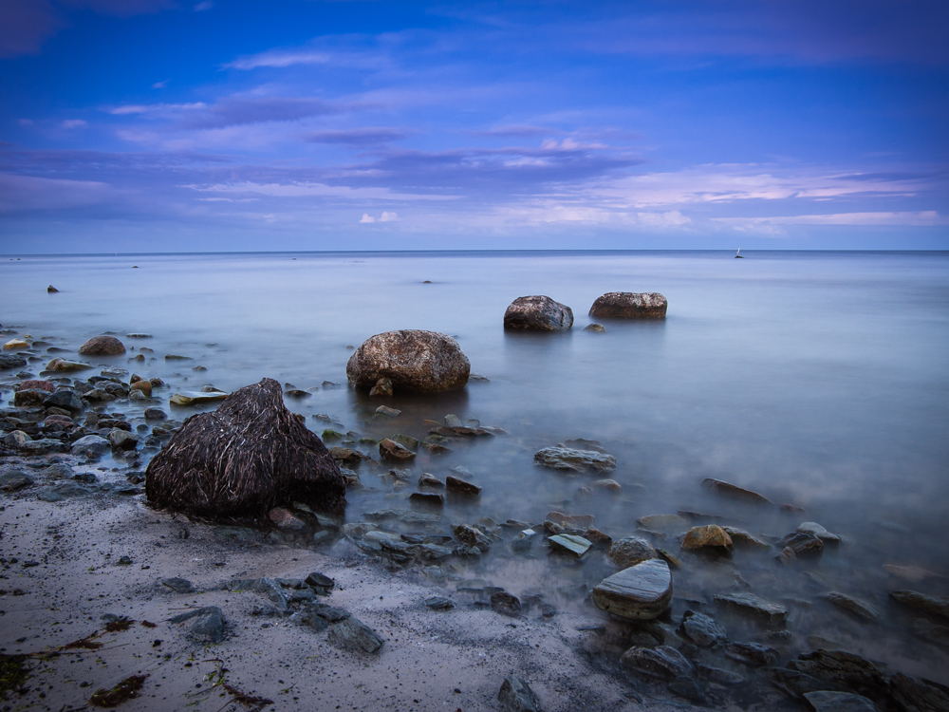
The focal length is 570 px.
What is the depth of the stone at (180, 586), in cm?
320.3
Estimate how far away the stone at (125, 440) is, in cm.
548.8
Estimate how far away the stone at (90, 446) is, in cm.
539.5
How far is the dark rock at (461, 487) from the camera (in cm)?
478.1
